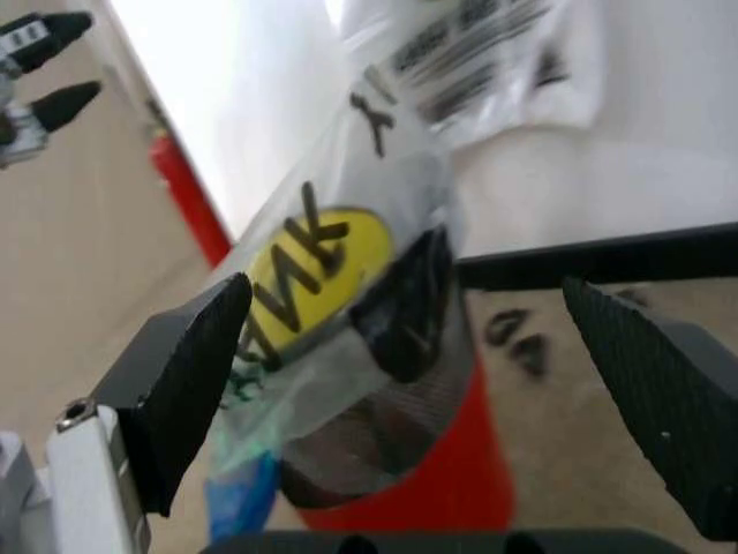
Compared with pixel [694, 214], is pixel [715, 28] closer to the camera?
yes
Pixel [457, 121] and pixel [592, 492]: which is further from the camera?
pixel [457, 121]
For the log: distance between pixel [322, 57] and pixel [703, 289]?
0.546 meters
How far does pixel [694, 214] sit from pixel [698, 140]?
0.064 meters
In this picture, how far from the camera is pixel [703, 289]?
0.412 meters
